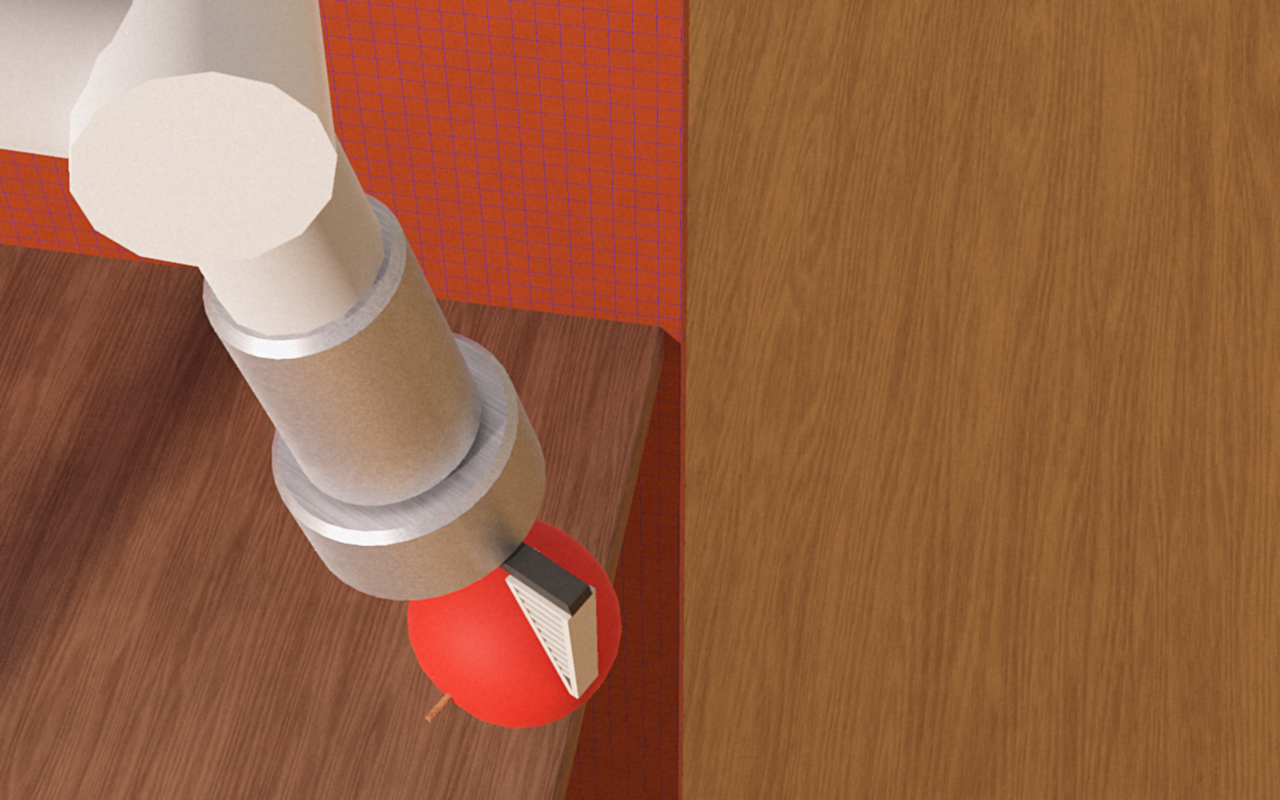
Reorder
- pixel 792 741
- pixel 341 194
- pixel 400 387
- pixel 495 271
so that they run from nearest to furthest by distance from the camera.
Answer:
pixel 341 194, pixel 400 387, pixel 495 271, pixel 792 741

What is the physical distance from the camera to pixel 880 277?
7.397 feet

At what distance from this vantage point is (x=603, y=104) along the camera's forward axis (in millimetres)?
1172

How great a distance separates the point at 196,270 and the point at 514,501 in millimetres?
740

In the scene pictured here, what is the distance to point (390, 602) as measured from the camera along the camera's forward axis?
117.5cm

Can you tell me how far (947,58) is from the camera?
2.460 metres

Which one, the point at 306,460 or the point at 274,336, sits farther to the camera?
the point at 306,460

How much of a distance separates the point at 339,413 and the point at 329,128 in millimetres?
103

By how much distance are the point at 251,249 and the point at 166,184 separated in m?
0.027

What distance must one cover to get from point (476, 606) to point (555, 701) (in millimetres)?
40

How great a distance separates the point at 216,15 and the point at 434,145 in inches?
28.98

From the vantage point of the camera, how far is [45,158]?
1278 millimetres

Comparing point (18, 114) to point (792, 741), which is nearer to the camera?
point (18, 114)

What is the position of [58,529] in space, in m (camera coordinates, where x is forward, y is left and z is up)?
(1.207, 0.307, -0.068)

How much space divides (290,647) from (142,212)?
68.6cm

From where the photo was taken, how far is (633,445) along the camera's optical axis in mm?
1240

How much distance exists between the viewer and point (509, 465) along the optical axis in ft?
2.036

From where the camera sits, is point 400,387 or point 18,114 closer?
point 18,114

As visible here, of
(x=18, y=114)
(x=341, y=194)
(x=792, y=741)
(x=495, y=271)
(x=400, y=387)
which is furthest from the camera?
(x=792, y=741)

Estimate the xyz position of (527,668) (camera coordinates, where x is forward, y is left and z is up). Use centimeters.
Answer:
(69.9, 3.4, -8.2)

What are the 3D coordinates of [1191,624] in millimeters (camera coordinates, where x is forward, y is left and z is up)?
(1987, -480, -195)

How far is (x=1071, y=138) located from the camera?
2.378 meters

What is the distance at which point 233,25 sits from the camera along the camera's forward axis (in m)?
0.482
